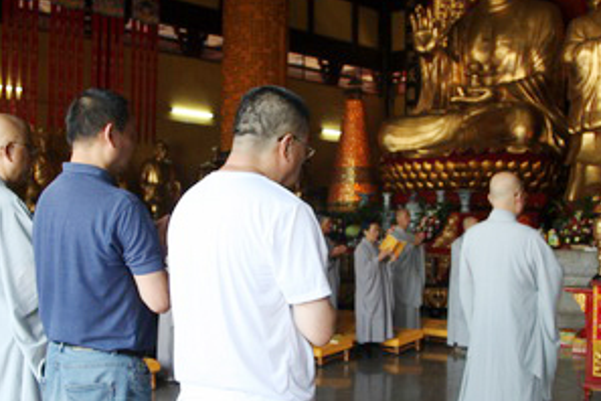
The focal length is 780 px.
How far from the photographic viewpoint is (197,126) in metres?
12.4

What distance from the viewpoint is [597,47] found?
7879 millimetres

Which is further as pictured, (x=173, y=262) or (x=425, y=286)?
(x=425, y=286)

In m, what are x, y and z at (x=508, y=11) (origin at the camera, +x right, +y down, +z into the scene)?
(2.37, -2.15, 9.02)

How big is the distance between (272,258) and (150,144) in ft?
34.4

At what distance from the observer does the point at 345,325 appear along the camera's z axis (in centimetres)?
671

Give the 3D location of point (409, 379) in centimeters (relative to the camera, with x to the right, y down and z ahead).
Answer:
(69, 114, 499)

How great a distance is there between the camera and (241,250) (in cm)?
131

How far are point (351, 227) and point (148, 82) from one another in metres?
4.07

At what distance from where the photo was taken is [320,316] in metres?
1.28

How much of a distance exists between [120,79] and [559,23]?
586 centimetres

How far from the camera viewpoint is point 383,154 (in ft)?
29.6

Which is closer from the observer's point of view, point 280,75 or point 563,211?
point 563,211

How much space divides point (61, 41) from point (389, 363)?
7.00 metres

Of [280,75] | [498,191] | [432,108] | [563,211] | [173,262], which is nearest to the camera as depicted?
[173,262]

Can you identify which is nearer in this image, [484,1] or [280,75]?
[484,1]

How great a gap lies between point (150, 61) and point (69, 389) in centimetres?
1013

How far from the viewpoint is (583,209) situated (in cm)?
735

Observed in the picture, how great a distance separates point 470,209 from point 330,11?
270 inches

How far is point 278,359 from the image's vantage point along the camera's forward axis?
1.31 m

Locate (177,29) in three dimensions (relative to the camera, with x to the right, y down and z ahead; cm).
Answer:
(-194, -268, 1226)

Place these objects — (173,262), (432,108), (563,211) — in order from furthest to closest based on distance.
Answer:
(432,108) → (563,211) → (173,262)

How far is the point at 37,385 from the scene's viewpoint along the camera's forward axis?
2.00 meters
